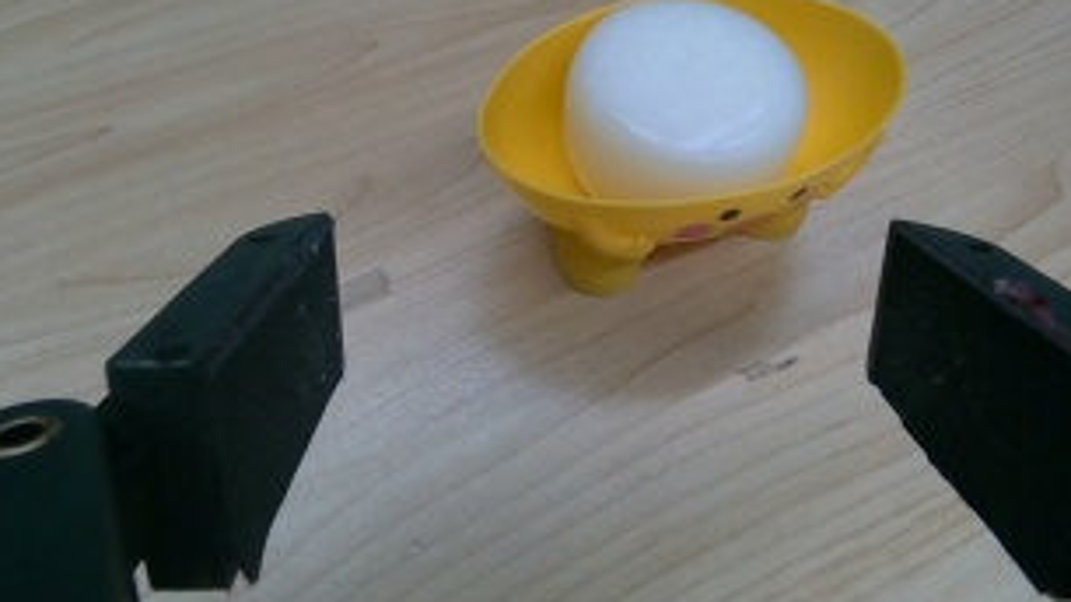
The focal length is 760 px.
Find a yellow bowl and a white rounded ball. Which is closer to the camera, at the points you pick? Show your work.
Yellow bowl: pixel (859, 64), depth ≈ 22.8 cm
White rounded ball: pixel (684, 99), depth ≈ 19.5 cm
Compare the depths: 19.5 < 22.8
Answer: white rounded ball
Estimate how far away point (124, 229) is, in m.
0.240
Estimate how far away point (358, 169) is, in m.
0.258
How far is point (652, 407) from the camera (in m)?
0.216
